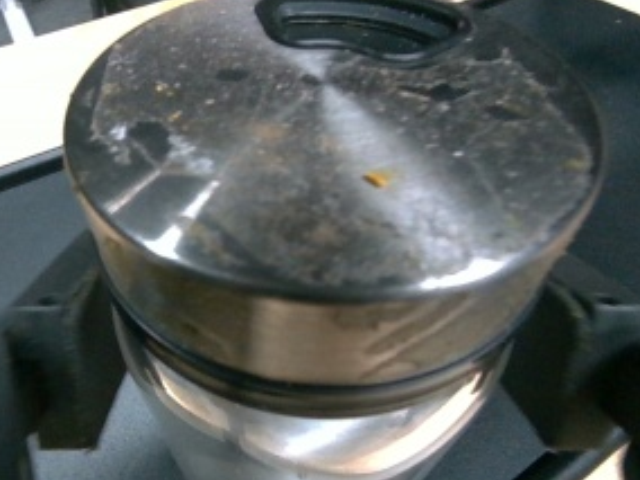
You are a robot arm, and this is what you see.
the spot at (600, 23) z distance from camera: 353 mm
the spot at (582, 5) depth: 371 mm
the spot at (46, 82) depth estimate: 274 mm
range delta the spot at (41, 129) minus the spot at (57, 359): 169 mm
distance camera to the spot at (52, 113): 254 mm
the spot at (57, 93) observed depth: 267 mm
straight-line distance the spot at (52, 113) to the spot at (582, 5): 365 mm
